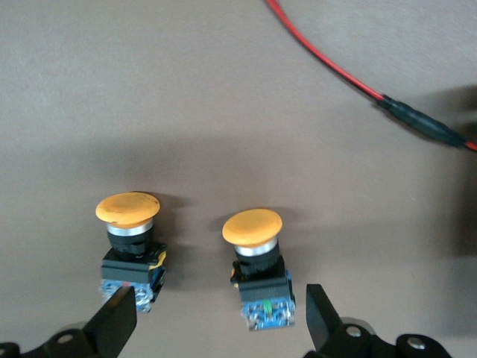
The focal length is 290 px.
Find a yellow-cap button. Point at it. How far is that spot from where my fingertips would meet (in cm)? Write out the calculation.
Where the fingertips would meet: at (222, 291), depth ≈ 16.4 cm
Yellow-cap button: at (252, 227), depth ≈ 18.1 cm
Ahead = object depth - fingertip depth = 18.1 - 16.4 = 1.7 cm
Right of the fingertips ≈ 1.7 cm
Down from the fingertips ≈ -3.4 cm
Straight-line distance = √(ahead² + right² + down²) = √(1.7² + 1.7² + (-3.4)²) = 4.2 cm
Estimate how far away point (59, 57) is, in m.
0.180
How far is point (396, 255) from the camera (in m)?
0.206
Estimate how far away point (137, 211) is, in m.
0.181
